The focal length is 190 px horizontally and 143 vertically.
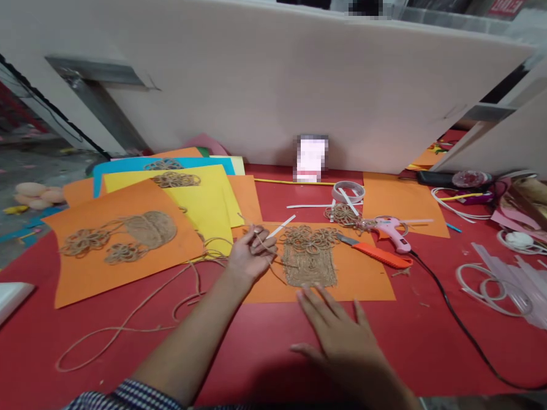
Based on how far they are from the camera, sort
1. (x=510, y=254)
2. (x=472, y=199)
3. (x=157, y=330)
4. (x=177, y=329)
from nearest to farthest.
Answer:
1. (x=177, y=329)
2. (x=157, y=330)
3. (x=510, y=254)
4. (x=472, y=199)

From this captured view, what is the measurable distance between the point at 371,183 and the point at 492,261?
0.372 meters

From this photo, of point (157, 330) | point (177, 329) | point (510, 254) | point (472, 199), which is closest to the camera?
point (177, 329)

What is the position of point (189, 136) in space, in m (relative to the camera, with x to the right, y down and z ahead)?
(-0.214, -0.236, 0.551)

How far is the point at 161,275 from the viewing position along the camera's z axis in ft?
1.159

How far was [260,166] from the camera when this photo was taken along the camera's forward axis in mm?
626

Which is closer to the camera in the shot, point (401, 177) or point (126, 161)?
point (126, 161)

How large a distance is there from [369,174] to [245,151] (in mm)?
399

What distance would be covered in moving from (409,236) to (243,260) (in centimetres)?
37.9

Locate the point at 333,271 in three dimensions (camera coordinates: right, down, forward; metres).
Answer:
(0.114, 0.167, 0.343)

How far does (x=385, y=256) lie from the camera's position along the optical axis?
355 millimetres

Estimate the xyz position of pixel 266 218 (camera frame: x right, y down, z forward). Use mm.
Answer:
(-13, 44, 458)

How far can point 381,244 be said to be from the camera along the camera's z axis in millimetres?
390

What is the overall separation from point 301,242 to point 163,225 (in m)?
0.273

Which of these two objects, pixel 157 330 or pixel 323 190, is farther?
pixel 323 190

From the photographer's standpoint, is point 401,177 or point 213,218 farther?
point 401,177

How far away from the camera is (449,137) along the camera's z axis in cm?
80.6

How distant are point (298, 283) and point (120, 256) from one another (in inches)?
12.51

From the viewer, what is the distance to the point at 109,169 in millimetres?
476

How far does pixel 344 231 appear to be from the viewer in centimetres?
41.6

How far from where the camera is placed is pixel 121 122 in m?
0.531

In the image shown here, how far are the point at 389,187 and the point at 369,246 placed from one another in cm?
30.2

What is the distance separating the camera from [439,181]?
535mm
